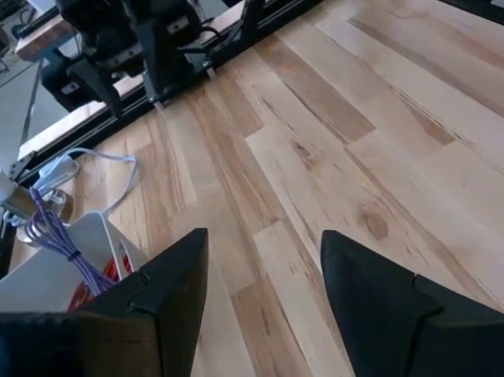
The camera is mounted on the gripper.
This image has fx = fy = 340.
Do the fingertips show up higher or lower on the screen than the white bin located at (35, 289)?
Higher

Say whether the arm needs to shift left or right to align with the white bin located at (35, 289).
Left

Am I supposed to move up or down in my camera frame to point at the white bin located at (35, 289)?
Down

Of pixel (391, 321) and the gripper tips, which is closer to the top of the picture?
The gripper tips

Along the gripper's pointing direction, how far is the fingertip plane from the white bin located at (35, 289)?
223 millimetres

